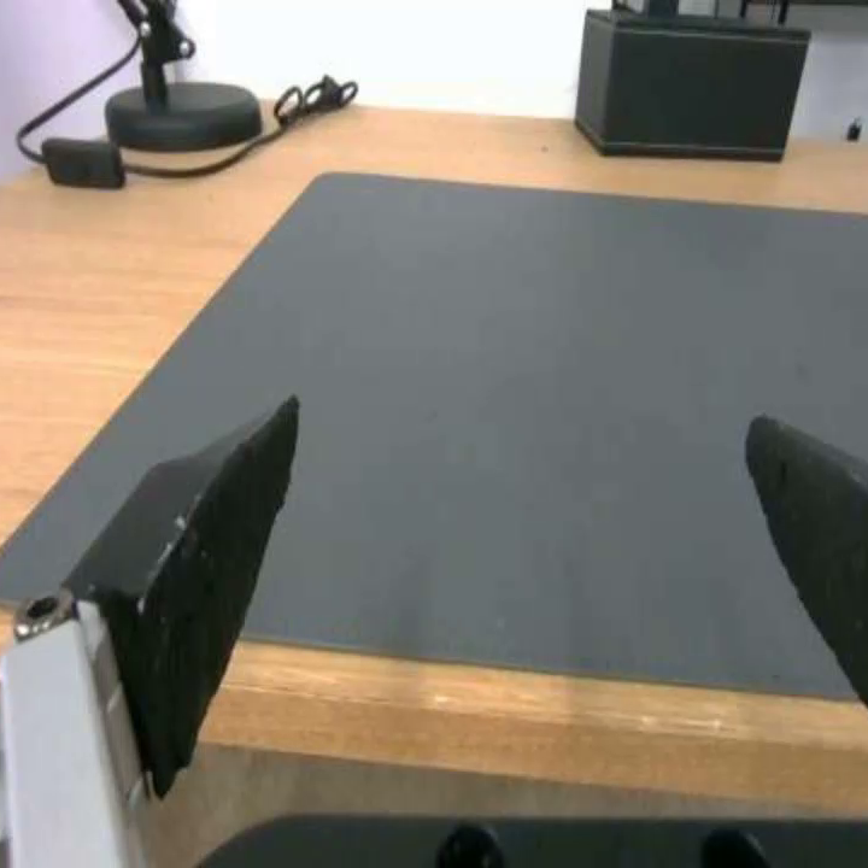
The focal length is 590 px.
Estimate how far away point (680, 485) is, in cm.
25.5
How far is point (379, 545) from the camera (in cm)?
22.3
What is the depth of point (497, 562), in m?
0.220
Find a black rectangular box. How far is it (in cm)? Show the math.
Position in the image: (675, 86)
Endpoints: (579, 79), (795, 95)
Size in the image = √((795 - 579)² + (95 - 79)²) = 217 px
Real size ≈ 22.0 cm
Depth = focal length × real size / size in the image = 590 × 22.0 / 217 = 59.8 cm
